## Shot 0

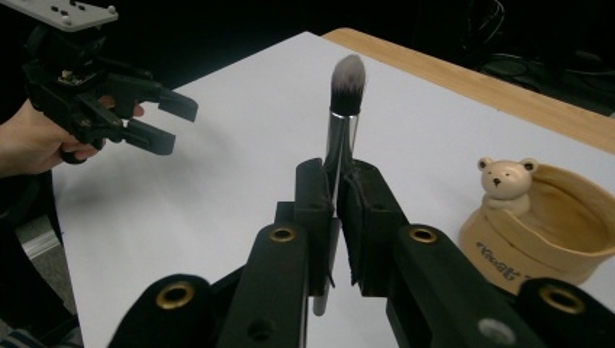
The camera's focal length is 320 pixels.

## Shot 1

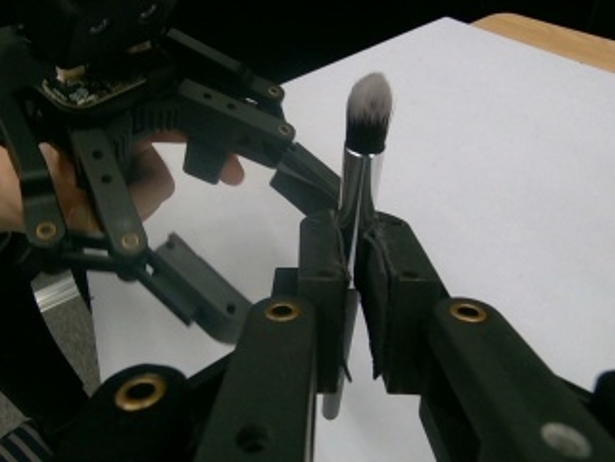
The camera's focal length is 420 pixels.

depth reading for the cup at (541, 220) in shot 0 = 25.2 cm
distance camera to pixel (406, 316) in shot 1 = 7.6 cm
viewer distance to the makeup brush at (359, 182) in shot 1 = 8.8 cm
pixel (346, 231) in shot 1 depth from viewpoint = 9.8 cm
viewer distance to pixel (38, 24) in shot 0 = 24.1 cm
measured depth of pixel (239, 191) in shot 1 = 35.9 cm
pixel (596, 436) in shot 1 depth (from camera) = 4.5 cm
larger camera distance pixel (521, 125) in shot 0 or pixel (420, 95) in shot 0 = pixel (420, 95) in shot 0
